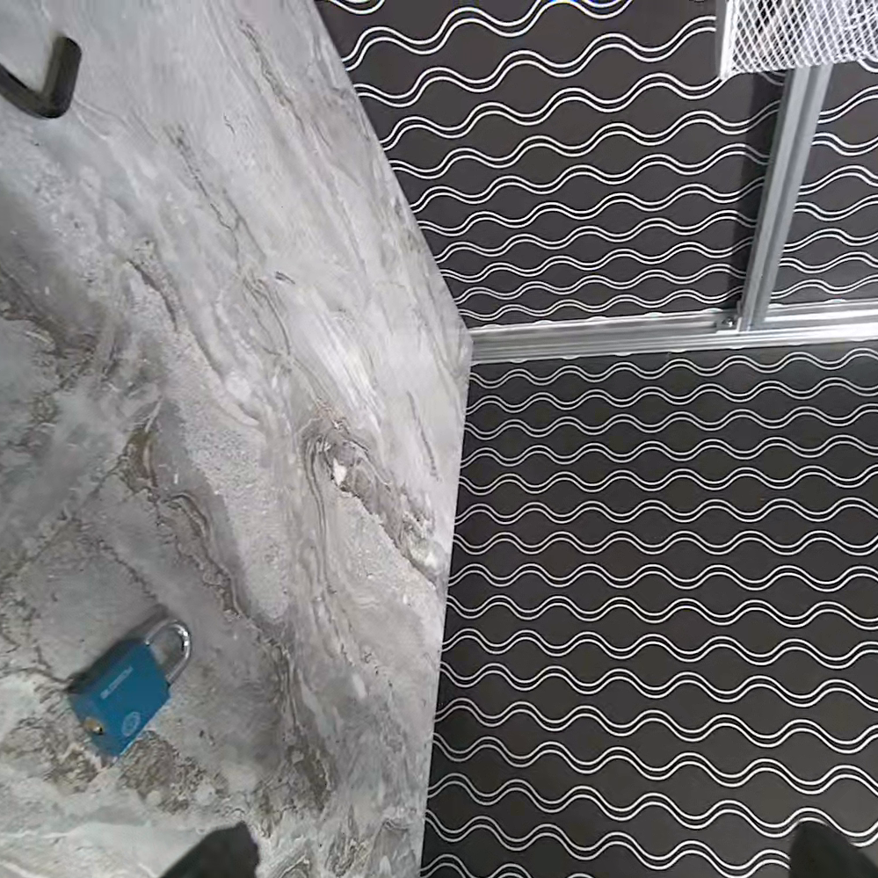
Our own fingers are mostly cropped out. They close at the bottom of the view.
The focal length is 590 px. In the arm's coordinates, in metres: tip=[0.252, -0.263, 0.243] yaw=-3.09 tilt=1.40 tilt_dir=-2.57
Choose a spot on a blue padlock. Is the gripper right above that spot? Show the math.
Blue padlock: pixel (128, 679)
Spot straight below the gripper: left of the picture
Offset right in the picture ~ 0.147 m
Offset up in the picture ~ -0.022 m
Picture right, in the arm's axes = (cos(yaw), sin(yaw)) = (cos(-3.09), sin(-3.09)) = (-0.999, -0.052)
Picture up, in the arm's axes = (-sin(yaw), cos(yaw)) = (0.052, -0.999)
Move = offset right * picture right + offset up * picture up = 0.147 * (-0.999, -0.052) + (-0.022) * (0.052, -0.999) = (-0.148, 0.014) m
Goal = tip + move = (0.252, -0.263) + (-0.148, 0.014) = (0.104, -0.249) m
Distance to move = sqrt((-0.148)**2 + 0.014**2) = 0.149 m
Lined up (within 0.02 m)? 0.149 >= 0.02, so no
